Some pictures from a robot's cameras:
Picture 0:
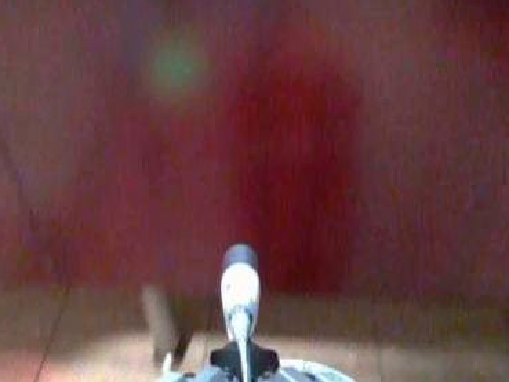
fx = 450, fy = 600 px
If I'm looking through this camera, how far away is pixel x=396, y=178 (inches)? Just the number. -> 20.6
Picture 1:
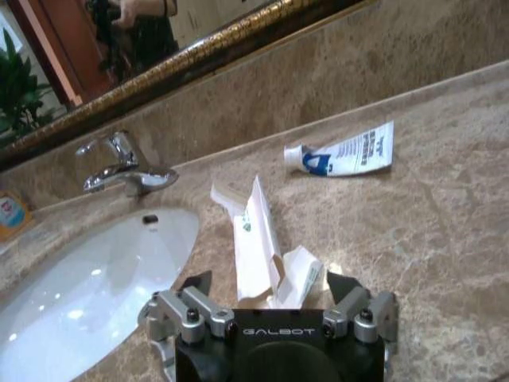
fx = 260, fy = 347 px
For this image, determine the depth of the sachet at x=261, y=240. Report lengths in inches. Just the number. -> 10.5
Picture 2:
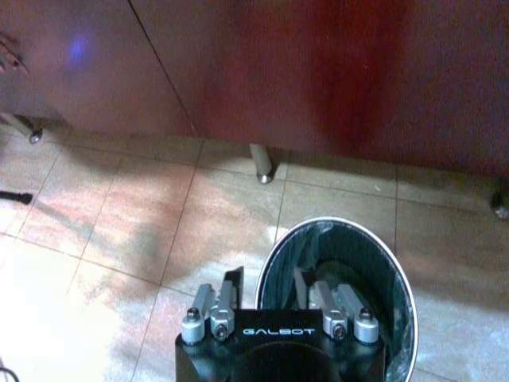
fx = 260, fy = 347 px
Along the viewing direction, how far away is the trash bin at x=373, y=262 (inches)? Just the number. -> 17.3
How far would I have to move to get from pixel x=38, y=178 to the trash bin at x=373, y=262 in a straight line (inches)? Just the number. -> 47.8
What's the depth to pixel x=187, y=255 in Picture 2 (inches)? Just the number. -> 30.2
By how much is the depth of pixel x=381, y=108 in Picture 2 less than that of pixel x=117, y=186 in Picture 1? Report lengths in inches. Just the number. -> 11.2
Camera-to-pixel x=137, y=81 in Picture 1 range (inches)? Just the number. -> 22.4
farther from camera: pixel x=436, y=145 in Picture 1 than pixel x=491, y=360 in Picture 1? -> yep
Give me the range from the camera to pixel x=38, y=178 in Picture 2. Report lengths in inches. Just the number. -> 39.9
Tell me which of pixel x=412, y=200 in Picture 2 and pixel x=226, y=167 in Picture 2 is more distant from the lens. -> pixel x=226, y=167 in Picture 2
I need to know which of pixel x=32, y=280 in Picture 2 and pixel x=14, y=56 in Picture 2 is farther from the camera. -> pixel x=32, y=280 in Picture 2
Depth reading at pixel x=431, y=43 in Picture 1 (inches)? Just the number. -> 16.2
